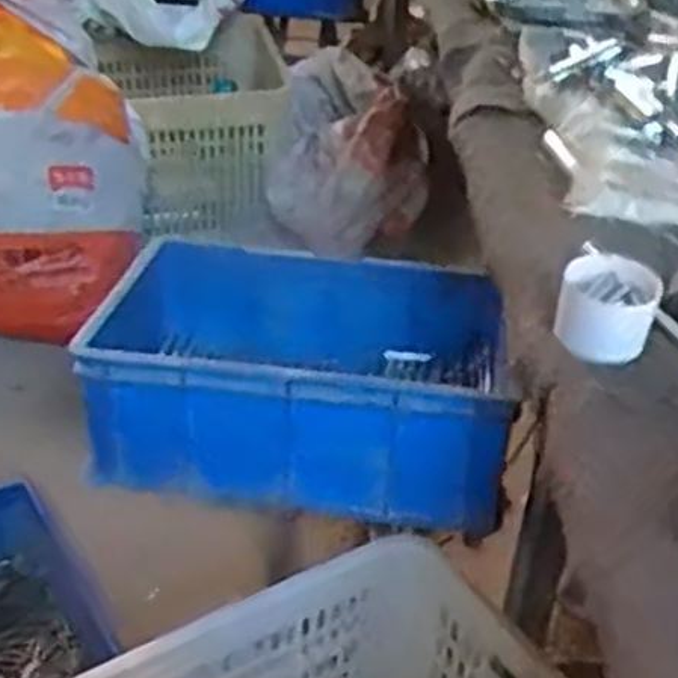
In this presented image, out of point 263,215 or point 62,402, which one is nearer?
point 62,402

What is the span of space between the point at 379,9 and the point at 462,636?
69.45 inches

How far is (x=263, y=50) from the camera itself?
2120 mm

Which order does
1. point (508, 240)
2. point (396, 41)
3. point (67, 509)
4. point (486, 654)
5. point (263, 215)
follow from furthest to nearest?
point (396, 41), point (263, 215), point (67, 509), point (486, 654), point (508, 240)

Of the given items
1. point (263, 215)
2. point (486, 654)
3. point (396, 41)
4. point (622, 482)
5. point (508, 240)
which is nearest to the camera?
point (622, 482)

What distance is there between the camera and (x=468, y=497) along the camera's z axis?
37.60 inches

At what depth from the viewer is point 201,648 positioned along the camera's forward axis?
0.893 m

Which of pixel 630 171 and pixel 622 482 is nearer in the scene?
pixel 622 482

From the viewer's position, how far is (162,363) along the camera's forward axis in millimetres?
901

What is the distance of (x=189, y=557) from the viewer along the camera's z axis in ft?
4.578

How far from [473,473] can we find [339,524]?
18.79 inches

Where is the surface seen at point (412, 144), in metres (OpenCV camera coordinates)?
(0.128, -0.338, 1.826)

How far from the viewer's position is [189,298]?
1.140 m

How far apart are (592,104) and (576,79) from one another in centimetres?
6.6

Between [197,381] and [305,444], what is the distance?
4.37 inches

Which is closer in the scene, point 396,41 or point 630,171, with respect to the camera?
point 630,171

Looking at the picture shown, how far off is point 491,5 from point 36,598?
89.0cm

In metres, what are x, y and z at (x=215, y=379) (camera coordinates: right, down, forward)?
(-0.108, 0.035, 0.902)

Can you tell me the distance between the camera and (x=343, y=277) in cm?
115.9

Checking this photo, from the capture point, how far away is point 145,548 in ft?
4.543

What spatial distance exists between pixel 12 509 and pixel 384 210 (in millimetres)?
924

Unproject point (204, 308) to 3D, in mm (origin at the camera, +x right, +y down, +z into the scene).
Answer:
(-149, -33, 1147)

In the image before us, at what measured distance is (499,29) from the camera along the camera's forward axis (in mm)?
1213
